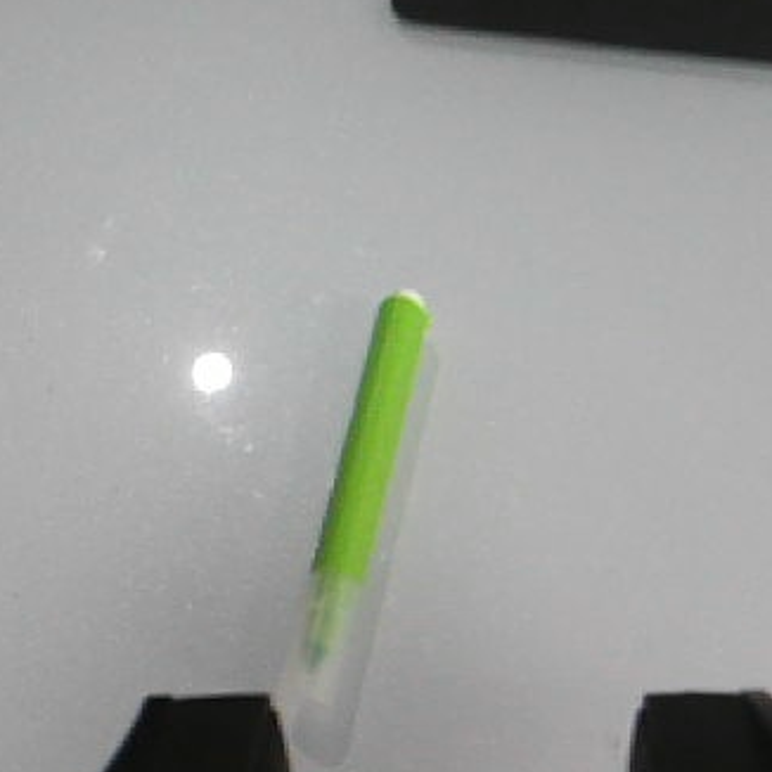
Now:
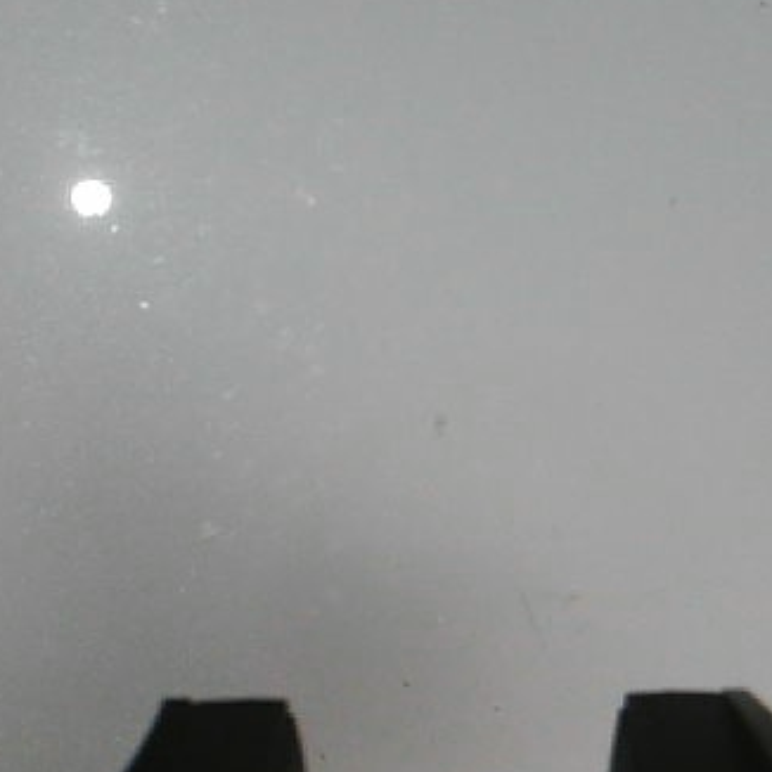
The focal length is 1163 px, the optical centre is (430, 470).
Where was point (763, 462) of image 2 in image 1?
out of view
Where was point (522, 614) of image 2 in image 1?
out of view
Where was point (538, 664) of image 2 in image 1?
out of view
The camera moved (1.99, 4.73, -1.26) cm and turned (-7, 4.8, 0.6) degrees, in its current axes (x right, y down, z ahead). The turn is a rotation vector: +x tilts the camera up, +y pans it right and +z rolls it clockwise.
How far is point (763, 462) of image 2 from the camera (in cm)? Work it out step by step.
In image 1: out of view, so can't triangulate
Depth by eye ~ 34.3 cm
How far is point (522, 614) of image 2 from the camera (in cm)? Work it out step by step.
In image 1: out of view, so can't triangulate
Depth by eye ~ 32.3 cm
